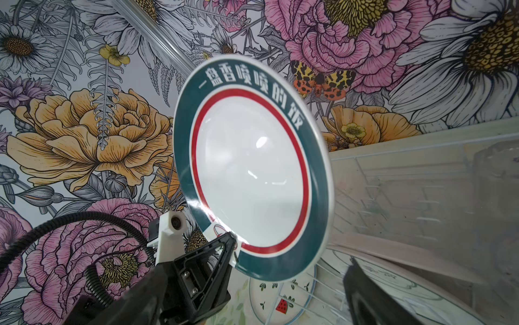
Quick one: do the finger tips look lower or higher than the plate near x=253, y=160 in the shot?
Lower

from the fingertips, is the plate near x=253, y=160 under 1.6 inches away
No

